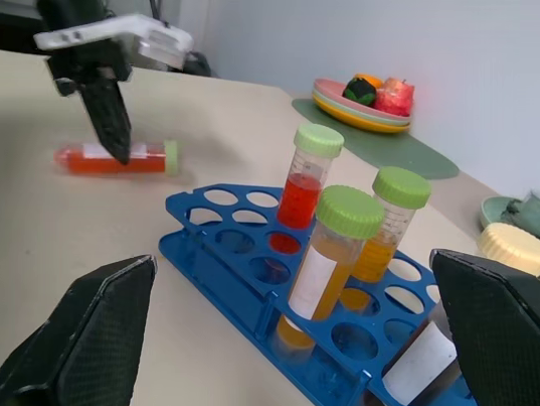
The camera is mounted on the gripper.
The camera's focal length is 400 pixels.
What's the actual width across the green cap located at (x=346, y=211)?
1.3in
